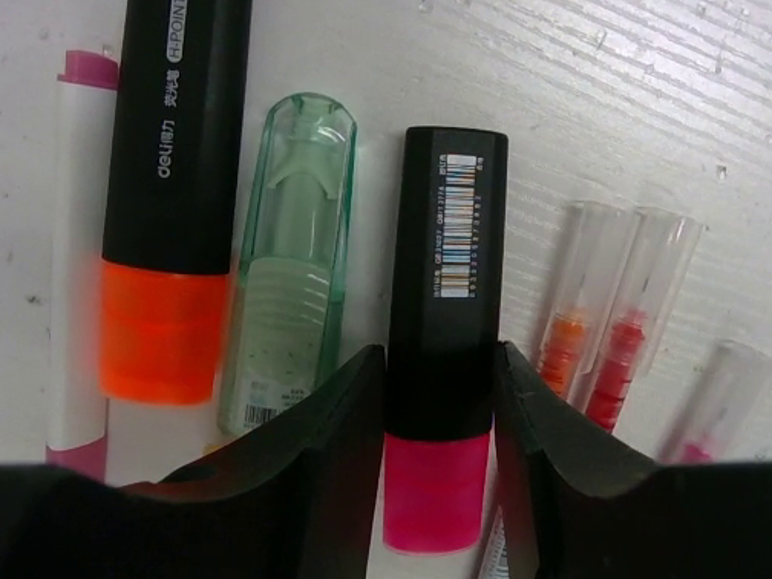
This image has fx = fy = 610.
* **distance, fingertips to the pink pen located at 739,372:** 83 millimetres
